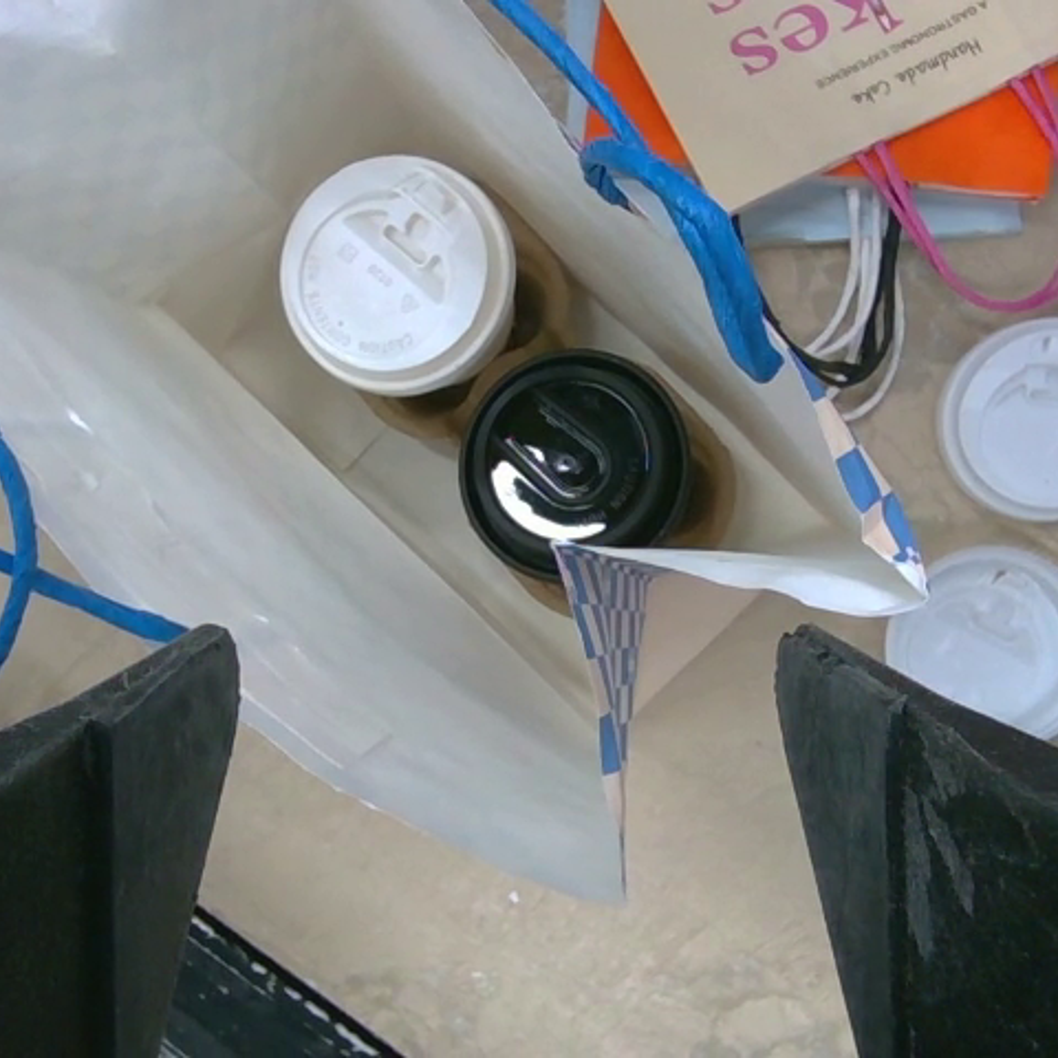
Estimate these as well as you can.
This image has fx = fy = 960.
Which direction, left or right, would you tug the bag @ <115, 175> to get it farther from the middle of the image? left
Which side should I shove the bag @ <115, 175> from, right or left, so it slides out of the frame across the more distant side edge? left
